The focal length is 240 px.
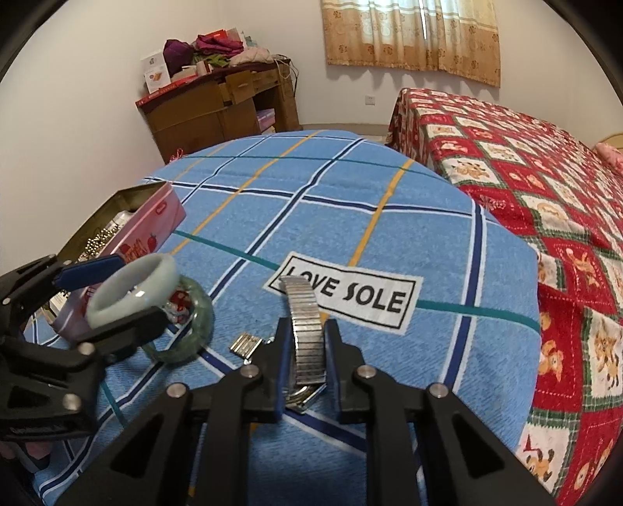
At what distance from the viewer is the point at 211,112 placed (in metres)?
0.952

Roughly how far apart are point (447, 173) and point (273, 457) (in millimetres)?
360

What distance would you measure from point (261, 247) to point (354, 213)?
7.8cm

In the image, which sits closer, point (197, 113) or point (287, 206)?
point (287, 206)

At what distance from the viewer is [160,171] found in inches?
14.43

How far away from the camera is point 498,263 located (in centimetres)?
10.4

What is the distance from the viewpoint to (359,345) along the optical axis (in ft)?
0.377

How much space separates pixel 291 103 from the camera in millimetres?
1718

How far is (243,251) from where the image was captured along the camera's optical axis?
7.36 inches

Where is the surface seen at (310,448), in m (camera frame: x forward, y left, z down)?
(0.083, -0.003, 0.082)

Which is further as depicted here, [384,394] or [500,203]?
[500,203]

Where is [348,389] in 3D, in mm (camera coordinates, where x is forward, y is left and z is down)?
(72, -15, 42)

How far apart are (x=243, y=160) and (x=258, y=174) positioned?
0.063 m

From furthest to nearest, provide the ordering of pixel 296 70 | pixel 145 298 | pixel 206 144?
pixel 296 70 > pixel 206 144 > pixel 145 298

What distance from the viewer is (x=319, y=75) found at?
1.572m

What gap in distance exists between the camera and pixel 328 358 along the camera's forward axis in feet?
0.315

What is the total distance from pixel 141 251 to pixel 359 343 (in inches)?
8.43

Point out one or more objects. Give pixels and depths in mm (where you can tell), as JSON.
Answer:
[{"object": "wristwatch", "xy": [306, 334], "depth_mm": 113}, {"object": "darker green bangle", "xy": [187, 327]}]
